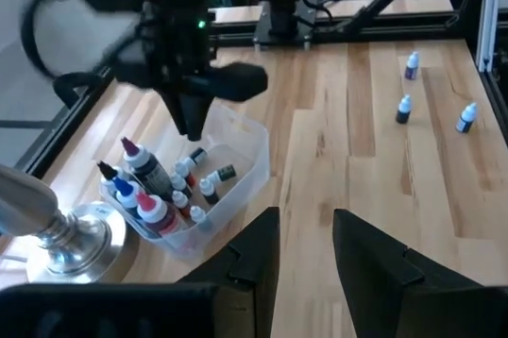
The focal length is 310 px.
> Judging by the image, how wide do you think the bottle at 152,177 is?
roughly 3.3 centimetres
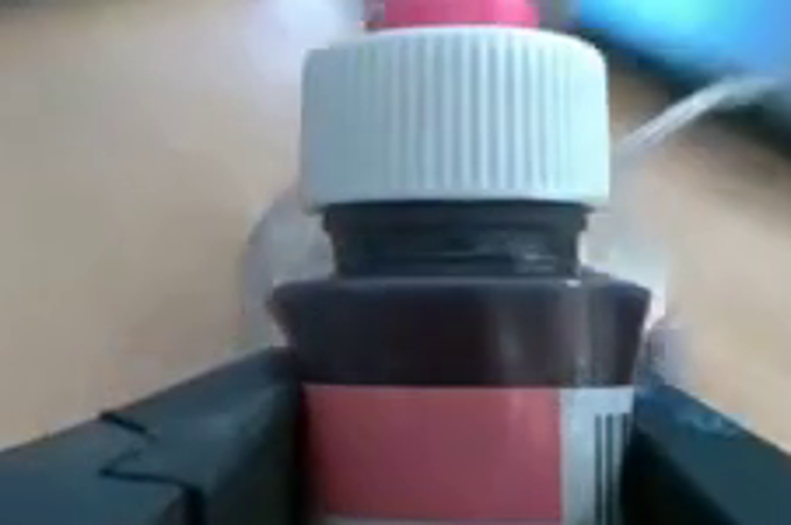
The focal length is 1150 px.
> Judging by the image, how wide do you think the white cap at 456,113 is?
roughly 1.3 centimetres
